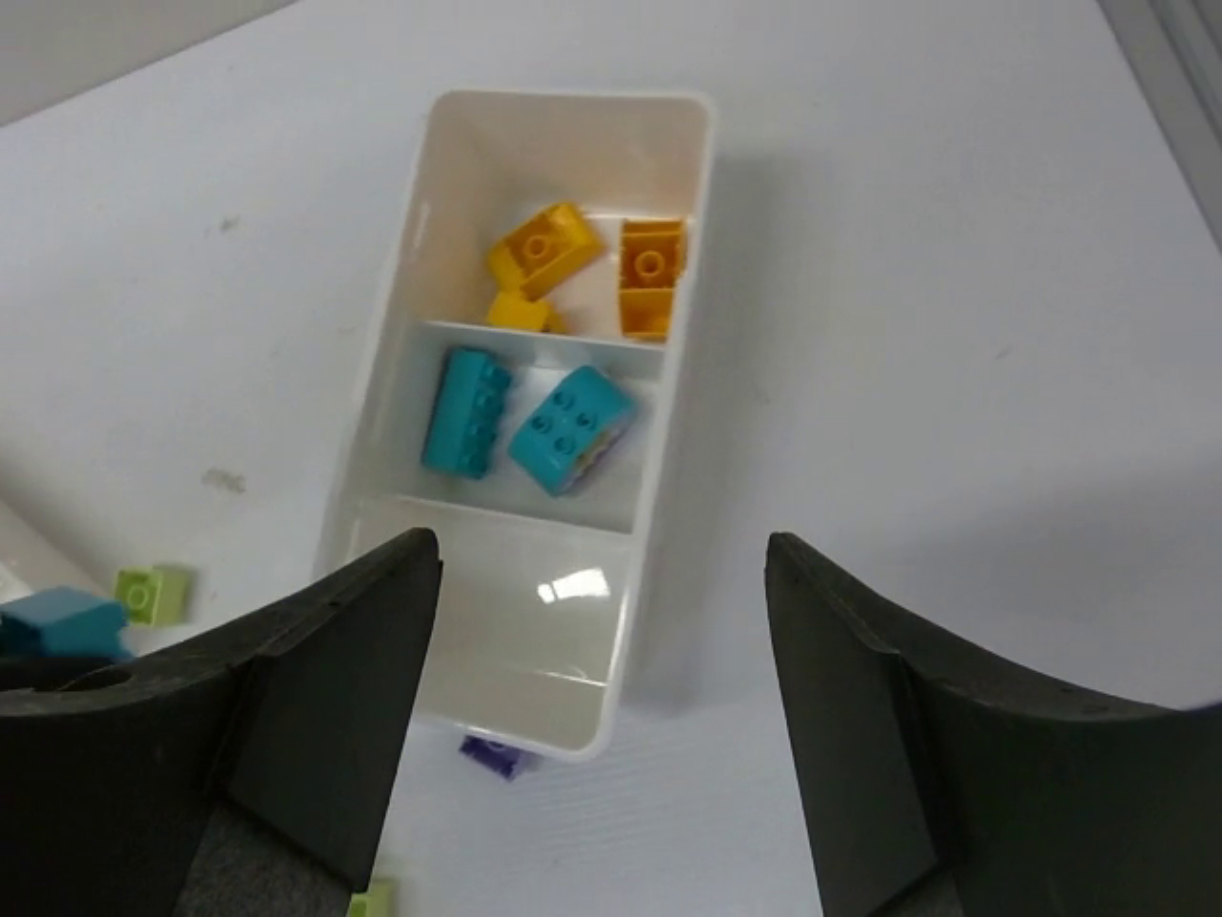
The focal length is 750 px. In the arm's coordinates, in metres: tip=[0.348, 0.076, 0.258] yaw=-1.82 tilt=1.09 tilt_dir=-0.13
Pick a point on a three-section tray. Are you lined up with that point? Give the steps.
Three-section tray: pixel (545, 640)
Where the gripper would land if it went straight down: (728, 585)
Error right in the image ≈ -0.095 m
Error up in the image ≈ -0.028 m
Image right, in the arm's axes = (cos(yaw), sin(yaw)) = (cos(-1.82), sin(-1.82)) = (-0.247, -0.969)
Image up, in the arm's axes = (-sin(yaw), cos(yaw)) = (0.969, -0.247)
Move = error right × image right + error up × image up = -0.095 × (-0.247, -0.969) + (-0.028) × (0.969, -0.247) = (-0.004, 0.099) m
New position = tip + move = (0.348, 0.076) + (-0.004, 0.099) = (0.344, 0.175) m
Length of the move = √((-0.004)² + 0.099²) = 0.099 m
Lined up (within 0.02 m)? 0.099 ≥ 0.02, so no
